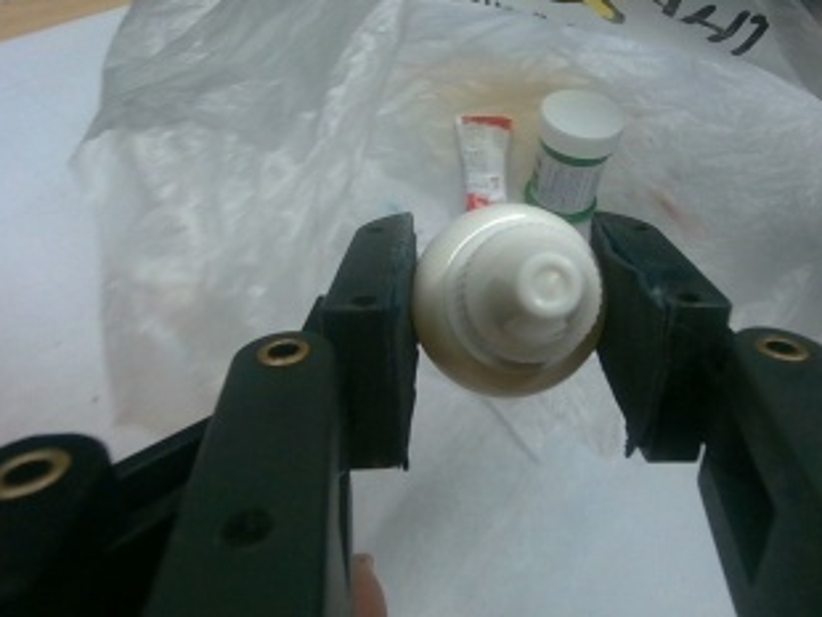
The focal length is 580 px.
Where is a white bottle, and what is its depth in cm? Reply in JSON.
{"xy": [510, 300], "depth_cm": 8.5}
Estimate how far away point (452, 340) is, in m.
0.094
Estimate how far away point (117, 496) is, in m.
0.061
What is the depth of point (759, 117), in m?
0.380
